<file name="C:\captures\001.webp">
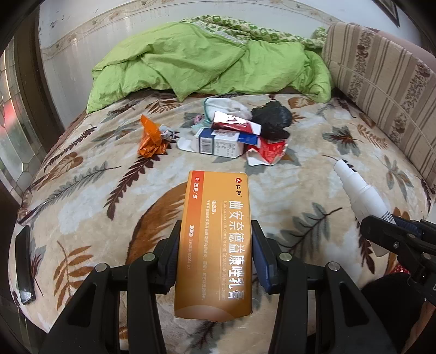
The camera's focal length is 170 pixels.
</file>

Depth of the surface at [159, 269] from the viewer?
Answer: 2.8 inches.
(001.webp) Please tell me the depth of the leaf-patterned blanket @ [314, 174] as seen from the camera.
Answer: 10.0 inches.
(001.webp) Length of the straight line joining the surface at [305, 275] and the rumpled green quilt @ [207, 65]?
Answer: 24.0 inches.
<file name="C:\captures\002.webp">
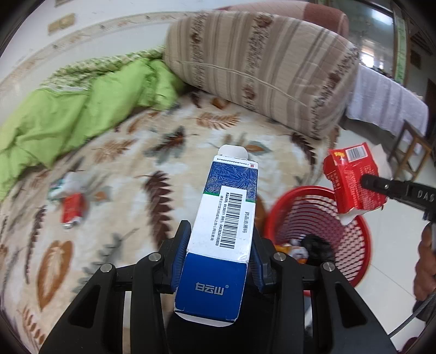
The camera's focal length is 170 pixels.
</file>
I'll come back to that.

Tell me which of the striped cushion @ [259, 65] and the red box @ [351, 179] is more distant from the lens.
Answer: The striped cushion.
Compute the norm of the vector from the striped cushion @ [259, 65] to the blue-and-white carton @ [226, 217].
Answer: 19.3 inches.
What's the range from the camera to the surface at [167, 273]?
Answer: 2.7 inches.
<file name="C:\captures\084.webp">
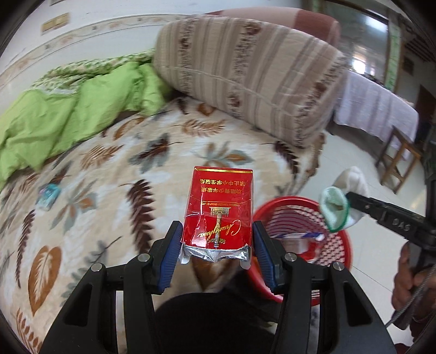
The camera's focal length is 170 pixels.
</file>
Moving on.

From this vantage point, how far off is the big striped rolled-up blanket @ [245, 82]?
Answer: 17.1 inches.
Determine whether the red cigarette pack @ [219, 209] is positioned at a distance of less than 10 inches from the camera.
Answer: Yes.
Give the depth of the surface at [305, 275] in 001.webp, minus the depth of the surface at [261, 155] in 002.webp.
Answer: -12.2 inches.
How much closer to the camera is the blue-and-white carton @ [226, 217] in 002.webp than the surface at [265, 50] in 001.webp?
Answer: 16.9 inches.
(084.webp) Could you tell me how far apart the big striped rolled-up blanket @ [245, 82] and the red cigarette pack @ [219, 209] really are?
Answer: 17.9 inches.
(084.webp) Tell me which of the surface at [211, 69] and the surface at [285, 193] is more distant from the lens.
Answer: The surface at [211, 69].
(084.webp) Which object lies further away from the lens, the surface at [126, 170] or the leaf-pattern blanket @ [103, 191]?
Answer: The surface at [126, 170].
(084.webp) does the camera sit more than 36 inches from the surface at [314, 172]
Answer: No.
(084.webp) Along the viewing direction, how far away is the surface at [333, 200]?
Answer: 6.6 inches.
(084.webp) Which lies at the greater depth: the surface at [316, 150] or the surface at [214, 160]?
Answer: The surface at [316, 150].
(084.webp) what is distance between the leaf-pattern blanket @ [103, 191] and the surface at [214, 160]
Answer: 10.8 inches.
